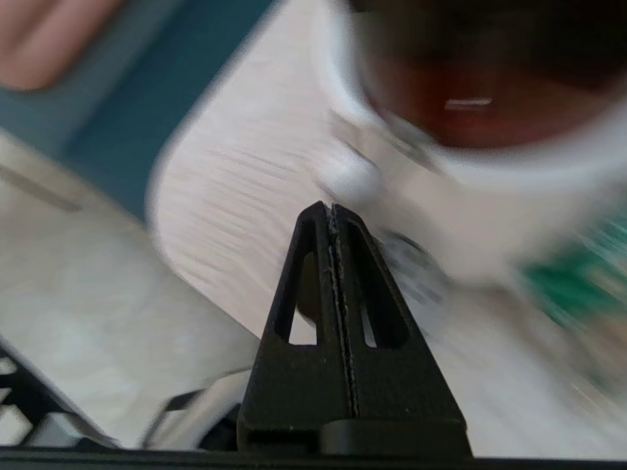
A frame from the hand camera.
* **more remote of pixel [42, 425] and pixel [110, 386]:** pixel [110, 386]
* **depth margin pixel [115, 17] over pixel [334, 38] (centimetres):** 78
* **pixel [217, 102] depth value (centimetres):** 58
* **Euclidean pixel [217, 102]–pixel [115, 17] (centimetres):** 69
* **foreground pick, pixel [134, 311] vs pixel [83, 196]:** pixel [134, 311]
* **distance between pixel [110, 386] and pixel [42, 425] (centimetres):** 94
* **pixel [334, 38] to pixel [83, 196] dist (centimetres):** 176
